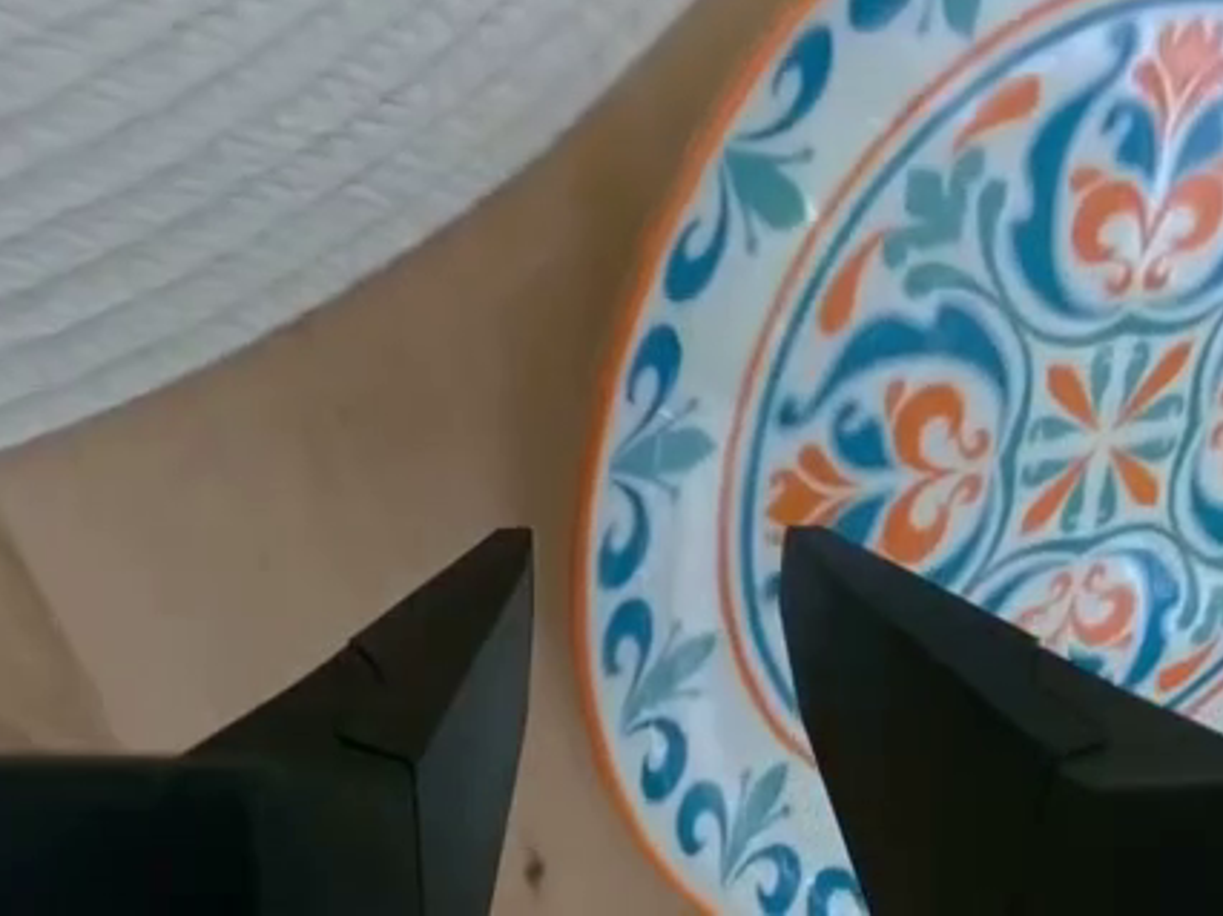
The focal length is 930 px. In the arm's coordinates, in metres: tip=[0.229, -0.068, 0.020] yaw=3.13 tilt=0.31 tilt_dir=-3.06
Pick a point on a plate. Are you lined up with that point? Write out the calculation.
Plate: pixel (1052, 325)
Going straight down, the gripper lands at: (614, 513)
Error right in the picture: about 0.076 m
Error up in the picture: about 0.019 m
Picture right, in the arm's axes = (cos(yaw), sin(yaw)) = (cos(3.13), sin(3.13)) = (-1.000, 0.012)
Picture up, in the arm's axes = (-sin(yaw), cos(yaw)) = (-0.012, -1.000)
Move = error right * picture right + error up * picture up = 0.076 * (-1.000, 0.012) + 0.019 * (-0.012, -1.000) = (-0.076, -0.018) m
New position = tip + move = (0.229, -0.068) + (-0.076, -0.018) = (0.153, -0.086) m
Length of the move = sqrt((-0.076)^2 + (-0.018)^2) = 0.078 m
Lined up (within 0.02 m)? 0.078 >= 0.02, so no
